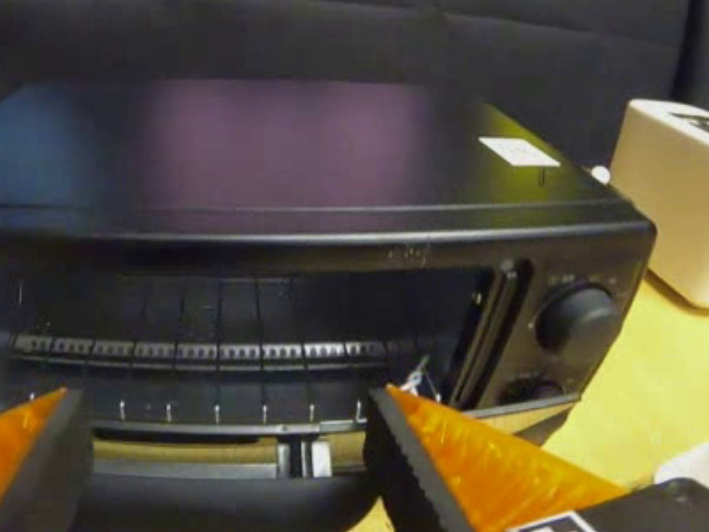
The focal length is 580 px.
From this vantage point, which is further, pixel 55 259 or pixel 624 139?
pixel 624 139

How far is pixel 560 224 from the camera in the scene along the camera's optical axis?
0.219m

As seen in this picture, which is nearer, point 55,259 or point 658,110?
point 55,259

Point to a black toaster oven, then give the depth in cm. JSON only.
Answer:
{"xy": [243, 190], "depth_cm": 21.5}

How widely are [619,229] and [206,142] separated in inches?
7.46

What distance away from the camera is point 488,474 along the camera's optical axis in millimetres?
113

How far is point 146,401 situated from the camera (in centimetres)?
30.7

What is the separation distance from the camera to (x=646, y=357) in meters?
0.429

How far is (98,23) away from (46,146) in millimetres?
444

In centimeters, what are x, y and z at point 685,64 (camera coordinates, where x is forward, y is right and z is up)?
(88.1, 63.1, 37.1)

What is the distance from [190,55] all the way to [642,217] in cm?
56.2

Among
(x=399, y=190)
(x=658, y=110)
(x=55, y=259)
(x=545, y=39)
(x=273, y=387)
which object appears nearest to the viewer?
(x=55, y=259)

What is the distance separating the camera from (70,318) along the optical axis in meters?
0.322

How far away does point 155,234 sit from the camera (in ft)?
0.587

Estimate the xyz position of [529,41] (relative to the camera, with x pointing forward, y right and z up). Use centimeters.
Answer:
(74.1, 26.3, 34.5)

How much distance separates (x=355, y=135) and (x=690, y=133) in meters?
0.394

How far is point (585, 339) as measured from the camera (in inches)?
9.24

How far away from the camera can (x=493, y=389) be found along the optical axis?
0.860ft
